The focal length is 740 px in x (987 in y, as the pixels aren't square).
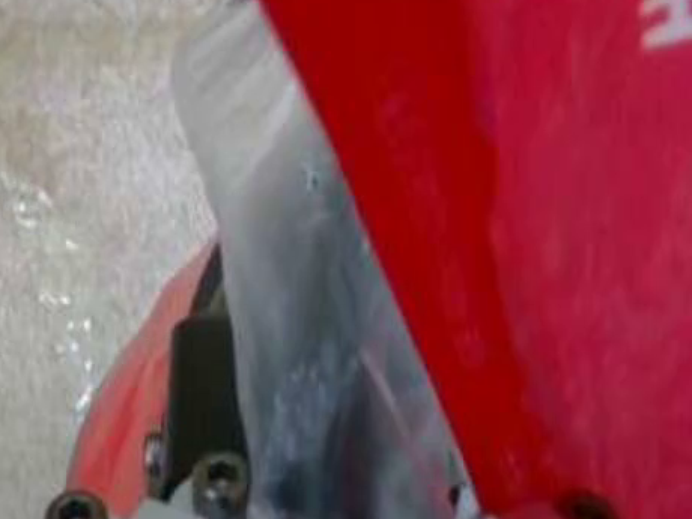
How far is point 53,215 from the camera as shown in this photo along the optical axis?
0.484 metres

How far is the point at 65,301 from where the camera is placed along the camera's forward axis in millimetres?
460

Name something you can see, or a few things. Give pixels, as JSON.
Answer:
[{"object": "crinkled clear plastic bag", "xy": [309, 366]}]

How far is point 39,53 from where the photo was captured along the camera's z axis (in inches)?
21.44

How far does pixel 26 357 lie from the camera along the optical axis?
42.6 centimetres

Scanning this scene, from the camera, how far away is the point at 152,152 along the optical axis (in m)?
0.571

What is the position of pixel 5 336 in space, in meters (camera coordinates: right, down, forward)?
(-0.211, 0.035, 0.424)

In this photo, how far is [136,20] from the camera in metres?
0.629

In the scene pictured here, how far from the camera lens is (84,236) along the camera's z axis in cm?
49.2

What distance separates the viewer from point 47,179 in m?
0.495
